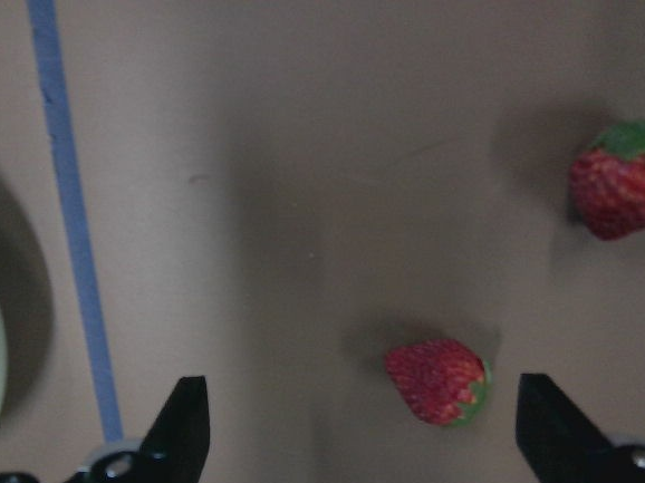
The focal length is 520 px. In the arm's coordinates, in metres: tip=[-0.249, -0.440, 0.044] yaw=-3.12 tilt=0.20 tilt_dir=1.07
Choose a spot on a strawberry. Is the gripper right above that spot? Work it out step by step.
Strawberry: pixel (621, 177)
Going straight down, the gripper lands at: (367, 320)
Offset right in the picture ≈ 0.071 m
Offset up in the picture ≈ 0.062 m
Picture right, in the arm's axes = (cos(yaw), sin(yaw)) = (cos(-3.12), sin(-3.12)) = (-1.000, -0.022)
Picture up, in the arm's axes = (-sin(yaw), cos(yaw)) = (0.022, -1.000)
Move = offset right × picture right + offset up × picture up = 0.071 × (-1.000, -0.022) + 0.062 × (0.022, -1.000) = (-0.070, -0.064) m
New position = tip + move = (-0.249, -0.440) + (-0.070, -0.064) = (-0.319, -0.504) m
Distance to move = √((-0.070)² + (-0.064)²) = 0.095 m
Lined up (within 0.02 m)? 0.095 ≥ 0.02, so no
